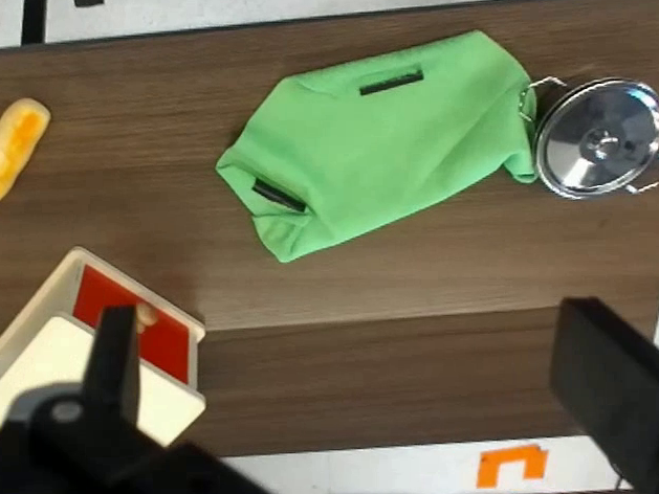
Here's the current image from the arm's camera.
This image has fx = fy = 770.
Checking the surface at (488, 347) against the towel located at (381, 144), the farther from the camera turns out to be the surface at (488, 347).
The distance between the lens and the surface at (398, 146) is 63.1 centimetres.
The surface at (614, 106) appears at a camera distance of 59.6 centimetres.
The depth gap between the surface at (108, 225) and the farther surface at (41, 24) is 37.8 centimetres.
